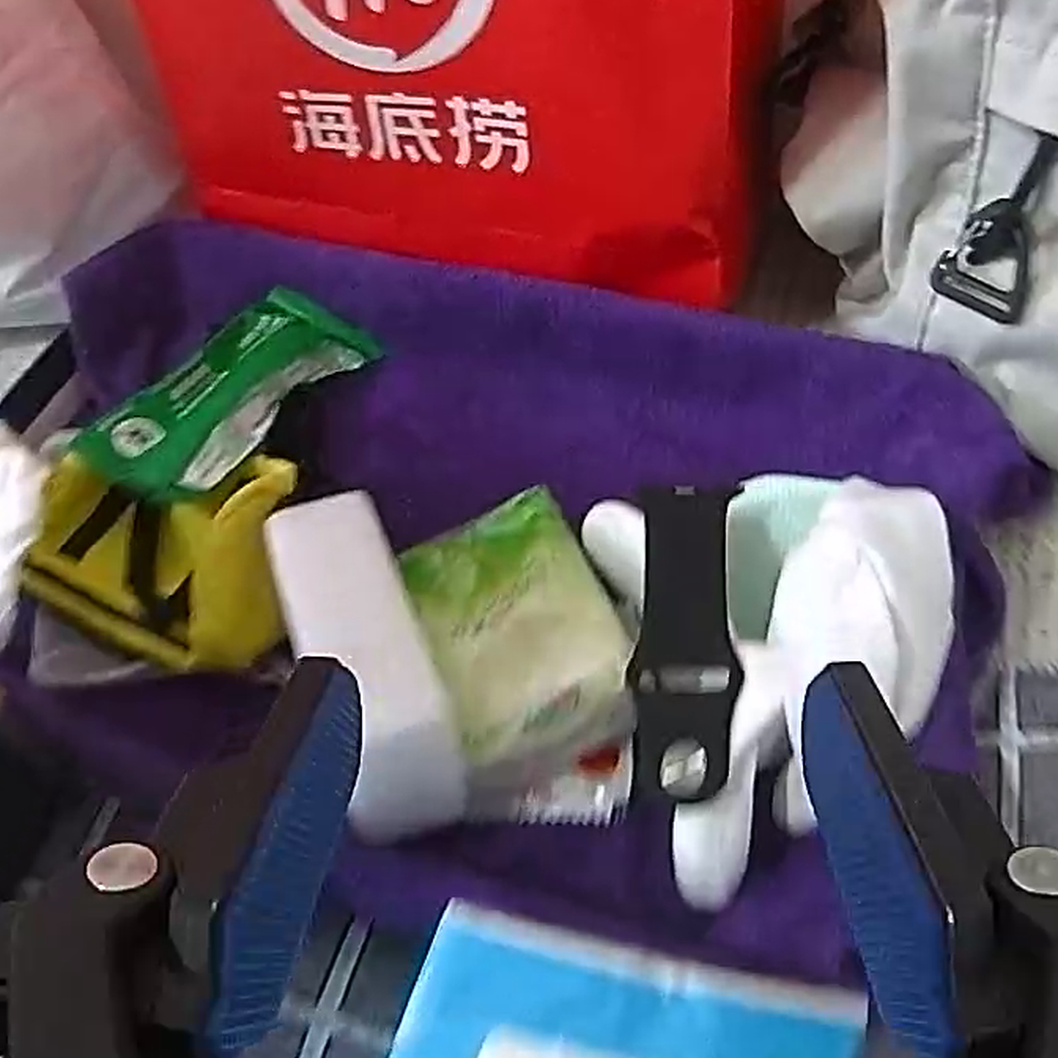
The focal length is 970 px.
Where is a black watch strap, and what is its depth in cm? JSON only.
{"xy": [679, 624], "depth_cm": 23.8}
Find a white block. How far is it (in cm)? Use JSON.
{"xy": [358, 633], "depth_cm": 22.5}
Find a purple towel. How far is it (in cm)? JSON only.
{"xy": [562, 367], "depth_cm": 34.8}
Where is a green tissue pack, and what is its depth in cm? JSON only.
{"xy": [525, 624], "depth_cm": 24.2}
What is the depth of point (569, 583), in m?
0.251
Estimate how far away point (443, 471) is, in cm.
32.7
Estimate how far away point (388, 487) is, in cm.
32.3
